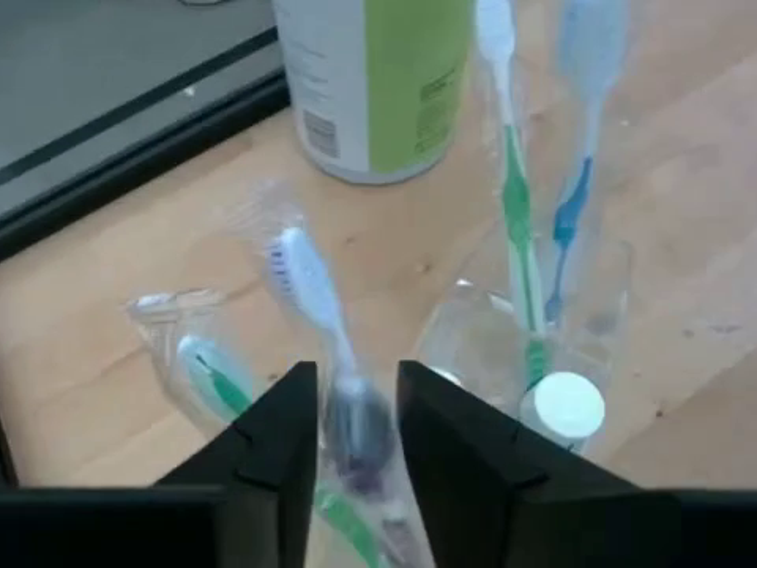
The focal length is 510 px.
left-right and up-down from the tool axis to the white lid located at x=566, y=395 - 0.063 m to the right, 0.021 m down
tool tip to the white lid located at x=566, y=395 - 0.072 m
